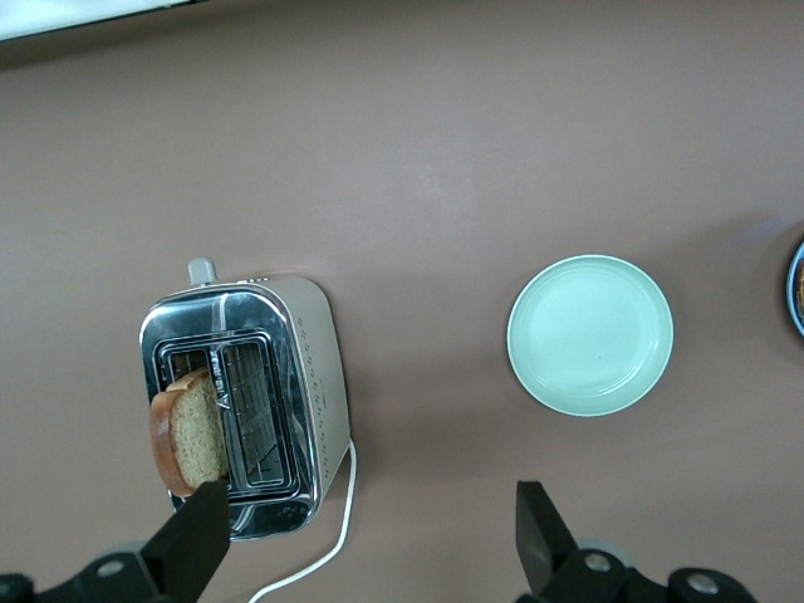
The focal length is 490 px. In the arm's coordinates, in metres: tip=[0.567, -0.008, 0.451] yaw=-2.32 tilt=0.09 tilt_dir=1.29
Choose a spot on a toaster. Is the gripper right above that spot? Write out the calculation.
Toaster: at (260, 333)
Where the gripper would land: (426, 309)
Offset right in the image: about -0.145 m
Offset up in the image: about 0.005 m (measured parallel to the ground, though from here the point appears below the landing spot)
Image right, in the arm's axes = (cos(yaw), sin(yaw)) = (cos(-2.32), sin(-2.32)) = (-0.681, -0.732)
Image up, in the arm's axes = (-sin(yaw), cos(yaw)) = (0.732, -0.681)
Move = offset right * image right + offset up * image up = -0.145 * (-0.681, -0.732) + 0.005 * (0.732, -0.681) = (0.102, 0.103) m
New position = tip + move = (0.567, -0.008) + (0.102, 0.103) = (0.669, 0.095) m
Length of the move = sqrt(0.102^2 + 0.103^2) = 0.145 m
Lined up (within 0.02 m)? 0.145 >= 0.02, so no
